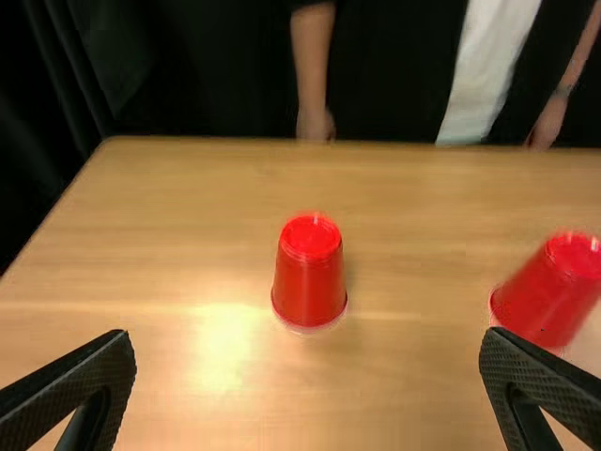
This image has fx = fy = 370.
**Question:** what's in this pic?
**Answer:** Two red cups on a wooden table, with a dark gripper in the foreground and people partly visible behind the table.

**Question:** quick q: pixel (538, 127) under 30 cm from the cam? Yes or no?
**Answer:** No

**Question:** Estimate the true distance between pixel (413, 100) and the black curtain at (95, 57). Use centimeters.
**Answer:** 56.7 cm

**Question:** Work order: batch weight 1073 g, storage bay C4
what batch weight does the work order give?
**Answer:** The batch weight is 1073 g.

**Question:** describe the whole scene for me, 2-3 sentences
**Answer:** A shiny light-brown wooden table holds two red cups, one upside down near the middle and one tilted at the right edge. Two dark, ribbed gripper fingers reach in from the bottom corners. Behind the table there is dark fabric, and arms and hands are visible along the far edge.

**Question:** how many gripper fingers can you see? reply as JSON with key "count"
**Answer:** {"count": 2}

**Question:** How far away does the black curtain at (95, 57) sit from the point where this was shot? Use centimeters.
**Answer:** 63.5 cm

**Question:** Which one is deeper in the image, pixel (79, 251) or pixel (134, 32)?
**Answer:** Pixel (134, 32)

